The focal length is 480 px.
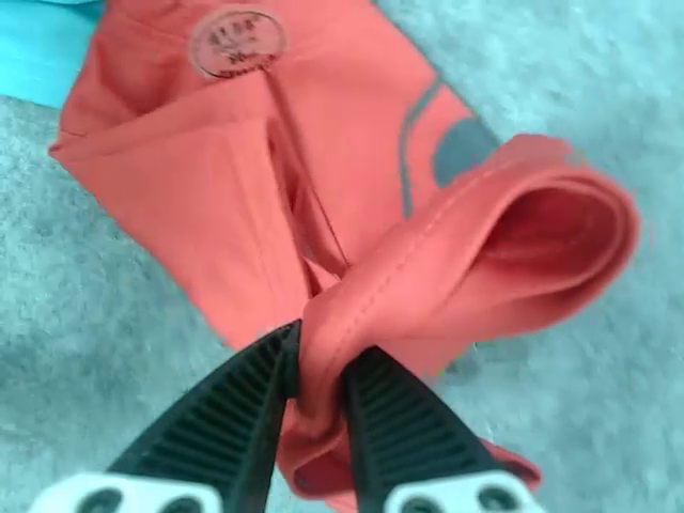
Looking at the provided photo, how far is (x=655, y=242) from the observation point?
0.231 meters

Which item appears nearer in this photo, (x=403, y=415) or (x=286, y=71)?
(x=403, y=415)

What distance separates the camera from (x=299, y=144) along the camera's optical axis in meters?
0.212

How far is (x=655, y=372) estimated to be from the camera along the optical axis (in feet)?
0.799

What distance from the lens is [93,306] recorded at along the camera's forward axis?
8.92 inches

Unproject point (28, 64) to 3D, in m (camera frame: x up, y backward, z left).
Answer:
(0.079, -0.205, 0.130)

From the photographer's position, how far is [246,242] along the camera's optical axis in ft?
0.638

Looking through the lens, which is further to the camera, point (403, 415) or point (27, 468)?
point (27, 468)

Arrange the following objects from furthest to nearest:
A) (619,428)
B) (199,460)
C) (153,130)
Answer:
(619,428)
(153,130)
(199,460)

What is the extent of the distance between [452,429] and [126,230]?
16.2 centimetres

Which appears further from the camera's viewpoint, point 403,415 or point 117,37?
point 117,37

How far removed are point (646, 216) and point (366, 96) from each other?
0.143 meters

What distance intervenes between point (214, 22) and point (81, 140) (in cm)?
7.3

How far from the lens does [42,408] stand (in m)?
0.234

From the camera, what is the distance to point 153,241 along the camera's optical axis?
0.648 feet

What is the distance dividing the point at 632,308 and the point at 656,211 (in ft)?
0.157

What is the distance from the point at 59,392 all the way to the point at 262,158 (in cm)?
15.1

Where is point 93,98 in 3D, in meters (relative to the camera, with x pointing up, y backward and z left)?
(0.062, -0.199, 0.099)

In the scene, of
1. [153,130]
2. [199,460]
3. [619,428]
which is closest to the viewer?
[199,460]

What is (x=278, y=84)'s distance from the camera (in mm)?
208

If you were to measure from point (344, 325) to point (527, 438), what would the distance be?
0.177m

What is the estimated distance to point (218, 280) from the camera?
19.9cm

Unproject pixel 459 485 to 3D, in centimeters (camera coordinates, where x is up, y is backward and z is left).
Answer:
(-3.5, -7.3, -1.8)
